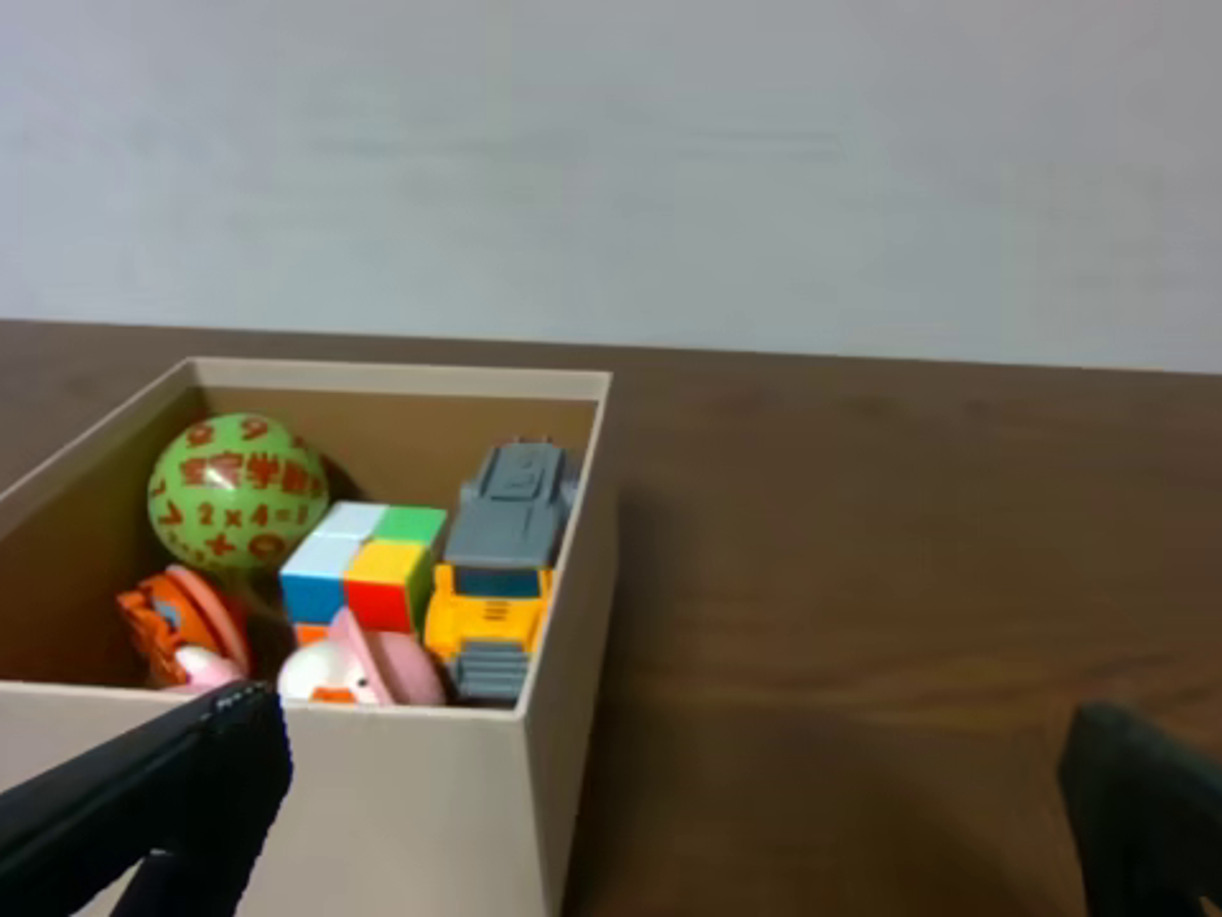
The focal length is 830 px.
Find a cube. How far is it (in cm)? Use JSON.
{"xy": [314, 569], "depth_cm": 30.4}
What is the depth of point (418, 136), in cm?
54.5
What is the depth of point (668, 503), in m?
0.442
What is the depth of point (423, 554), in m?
0.312
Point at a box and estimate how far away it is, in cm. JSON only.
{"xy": [423, 829], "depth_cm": 19.9}
